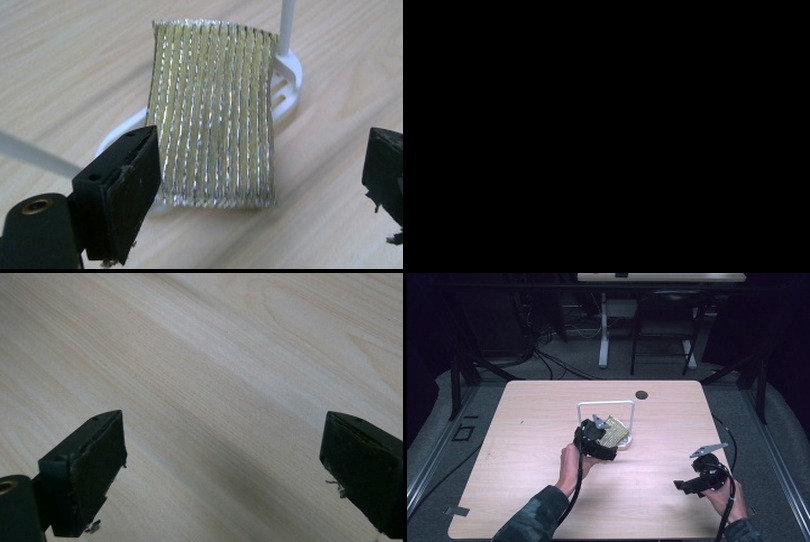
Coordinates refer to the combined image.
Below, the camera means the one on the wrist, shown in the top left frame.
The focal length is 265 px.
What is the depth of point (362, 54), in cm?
22.7
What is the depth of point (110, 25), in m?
0.260
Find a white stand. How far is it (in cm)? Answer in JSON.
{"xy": [287, 73], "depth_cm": 19.7}
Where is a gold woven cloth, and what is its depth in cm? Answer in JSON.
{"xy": [216, 111], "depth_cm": 17.1}
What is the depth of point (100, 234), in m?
0.066
